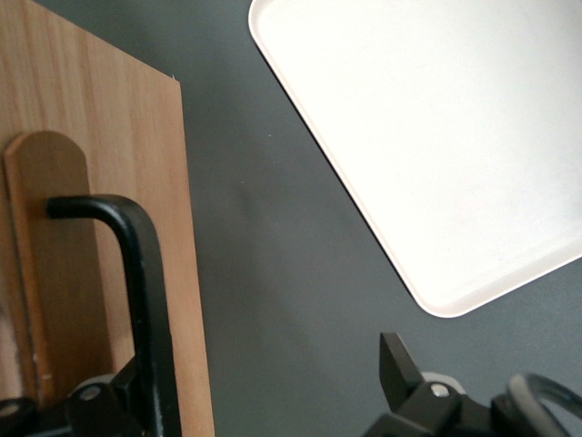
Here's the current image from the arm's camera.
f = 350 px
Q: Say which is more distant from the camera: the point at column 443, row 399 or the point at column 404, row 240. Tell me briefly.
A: Probably the point at column 404, row 240.
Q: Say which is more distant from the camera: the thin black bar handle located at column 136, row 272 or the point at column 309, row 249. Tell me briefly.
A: Probably the point at column 309, row 249.
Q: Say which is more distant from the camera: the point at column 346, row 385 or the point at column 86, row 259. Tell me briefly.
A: Probably the point at column 346, row 385.
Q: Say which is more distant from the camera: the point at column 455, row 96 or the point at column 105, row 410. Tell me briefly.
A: Probably the point at column 455, row 96.
